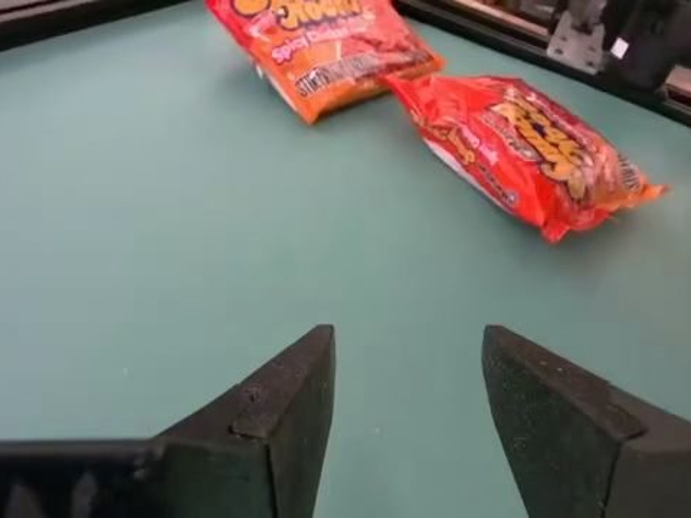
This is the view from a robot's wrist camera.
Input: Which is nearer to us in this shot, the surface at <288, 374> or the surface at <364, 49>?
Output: surface at <288, 374>
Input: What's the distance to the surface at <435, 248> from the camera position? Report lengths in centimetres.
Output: 23.1
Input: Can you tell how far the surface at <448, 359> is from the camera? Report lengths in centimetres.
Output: 18.6
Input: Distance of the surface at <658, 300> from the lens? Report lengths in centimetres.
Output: 23.6
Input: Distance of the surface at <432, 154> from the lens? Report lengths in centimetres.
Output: 29.1
